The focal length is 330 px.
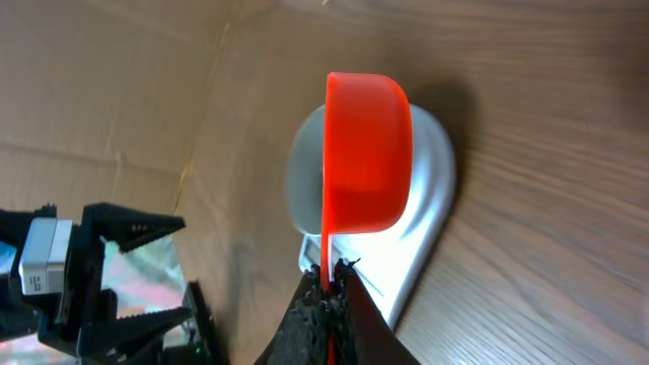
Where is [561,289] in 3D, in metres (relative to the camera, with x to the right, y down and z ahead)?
(0.150, 0.068, 0.204)

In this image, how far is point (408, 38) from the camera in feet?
1.147

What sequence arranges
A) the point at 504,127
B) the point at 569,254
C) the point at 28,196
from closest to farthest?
the point at 569,254
the point at 504,127
the point at 28,196

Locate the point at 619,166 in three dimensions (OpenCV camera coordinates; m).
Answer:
(0.175, -0.008, 0.191)

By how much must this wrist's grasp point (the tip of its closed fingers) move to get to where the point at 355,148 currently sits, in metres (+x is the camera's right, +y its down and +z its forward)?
(0.010, -0.044, 0.004)

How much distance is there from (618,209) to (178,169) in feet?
3.304

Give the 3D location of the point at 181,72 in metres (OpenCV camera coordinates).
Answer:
(-0.391, -0.302, 0.913)

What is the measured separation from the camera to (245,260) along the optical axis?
1.871 feet

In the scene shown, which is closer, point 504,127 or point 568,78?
point 568,78

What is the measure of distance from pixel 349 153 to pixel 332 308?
4.4 cm

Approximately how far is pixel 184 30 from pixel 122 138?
33.8 centimetres

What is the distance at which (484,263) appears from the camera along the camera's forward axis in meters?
0.245

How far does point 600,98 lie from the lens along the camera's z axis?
0.204m

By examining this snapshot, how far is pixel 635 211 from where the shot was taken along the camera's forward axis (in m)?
0.183

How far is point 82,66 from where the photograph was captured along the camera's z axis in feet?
2.640

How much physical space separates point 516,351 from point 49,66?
1.031m

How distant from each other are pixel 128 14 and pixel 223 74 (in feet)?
0.864

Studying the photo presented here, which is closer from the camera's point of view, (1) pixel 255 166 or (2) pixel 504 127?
(2) pixel 504 127

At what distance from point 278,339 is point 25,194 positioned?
1079mm

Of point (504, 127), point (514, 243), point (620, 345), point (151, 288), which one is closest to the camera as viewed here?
point (620, 345)

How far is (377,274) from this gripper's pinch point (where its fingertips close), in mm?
215

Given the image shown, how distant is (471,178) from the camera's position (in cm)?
26.4

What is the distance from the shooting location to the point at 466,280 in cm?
25.2

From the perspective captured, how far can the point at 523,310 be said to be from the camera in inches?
8.58

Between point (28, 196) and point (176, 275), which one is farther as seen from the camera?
point (176, 275)

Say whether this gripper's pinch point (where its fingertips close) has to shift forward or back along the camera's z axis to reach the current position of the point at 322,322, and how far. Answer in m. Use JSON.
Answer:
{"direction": "back", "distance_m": 0.023}

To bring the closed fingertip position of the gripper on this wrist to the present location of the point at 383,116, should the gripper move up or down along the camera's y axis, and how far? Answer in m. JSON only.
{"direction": "up", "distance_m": 0.055}
